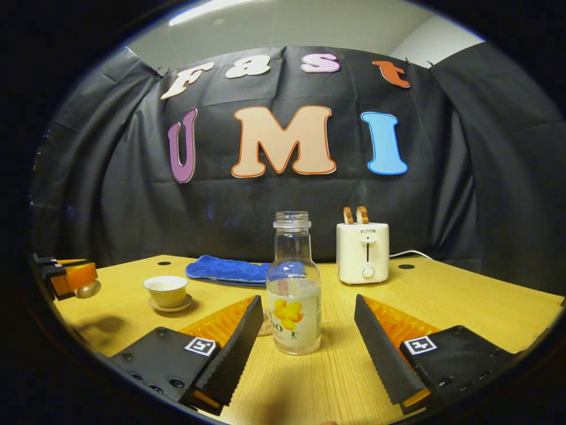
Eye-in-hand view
<question>Give the depth of the surface at (262,345) relative to the camera. In cm, please. Just the number.</question>
<answer>18</answer>
<question>Between the white toaster seen at (363,252) and the surface at (387,167), how far is it? In cm, please. Just the number.</question>
<answer>40</answer>
<question>What's the 3D distance the surface at (262,345) to the surface at (285,264)? In cm, please. Just the number.</question>
<answer>15</answer>
<question>For this image, is the camera closer to the white toaster seen at (363,252) or not, when compared with the surface at (329,357)? Reply YES or NO.</question>
<answer>NO.</answer>
<question>The surface at (387,167) farther than the surface at (285,264) by? In cm, please. Just the number.</question>
<answer>39</answer>
<question>Compute the depth of the surface at (376,169) in camera coordinates. In cm, please. Just the number.</question>
<answer>58</answer>
<question>Taking depth into account, what's the distance between the surface at (330,187) and the surface at (415,268)? In cm, please. Just the number.</question>
<answer>45</answer>
